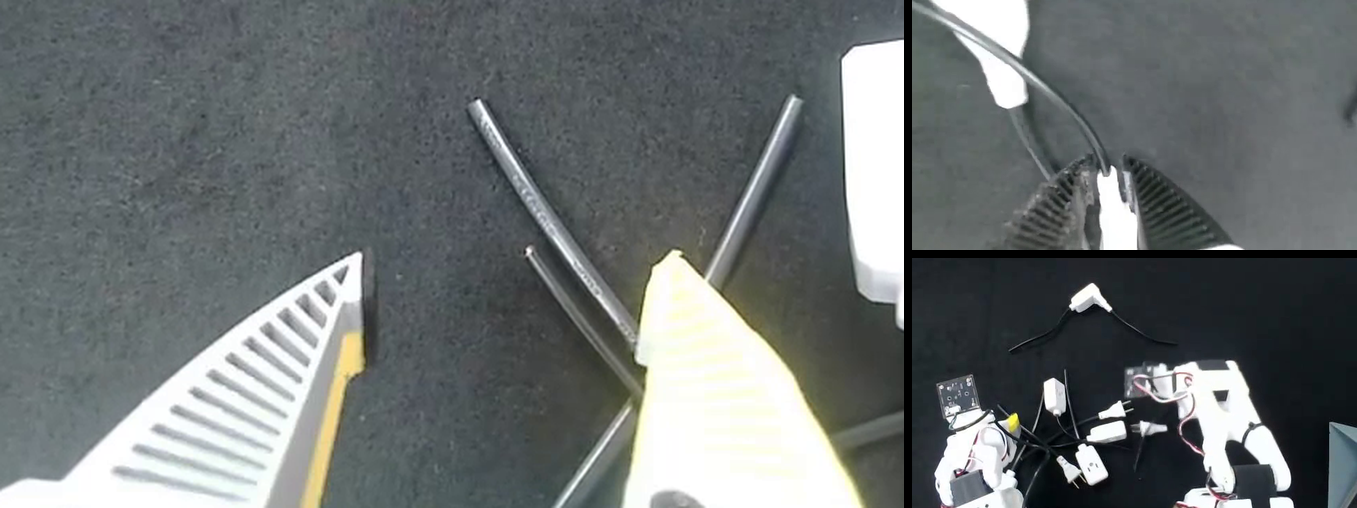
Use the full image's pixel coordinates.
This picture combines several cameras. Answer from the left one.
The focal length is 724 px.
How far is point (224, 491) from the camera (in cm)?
7.8
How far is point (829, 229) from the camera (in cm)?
16.4
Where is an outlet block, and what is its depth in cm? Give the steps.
Pixel: (890, 174)
Edge pixels: (888, 43), (888, 302)
Span in pixels = 302 - 43 = 259 px
Real span ≈ 5.4 cm
Depth = focal length · real span / span in pixels = 724 · 5.4 / 259 = 15.1 cm
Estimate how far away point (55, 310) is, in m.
0.17
